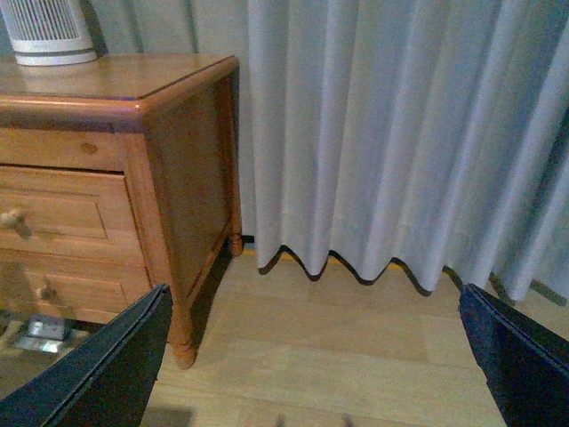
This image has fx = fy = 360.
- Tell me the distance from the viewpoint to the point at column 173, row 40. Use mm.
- Estimated at 718 mm.
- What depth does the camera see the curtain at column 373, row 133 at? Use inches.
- Roughly 29.0 in.
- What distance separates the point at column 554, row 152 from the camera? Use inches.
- The depth is 26.7 in.
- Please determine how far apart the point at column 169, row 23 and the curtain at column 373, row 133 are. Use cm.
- 46.9 cm
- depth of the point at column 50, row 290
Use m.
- Around 0.584 m.
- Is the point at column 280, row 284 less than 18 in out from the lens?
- no
